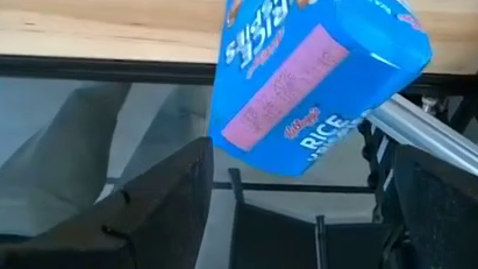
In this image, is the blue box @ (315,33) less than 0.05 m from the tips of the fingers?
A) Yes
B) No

A) Yes

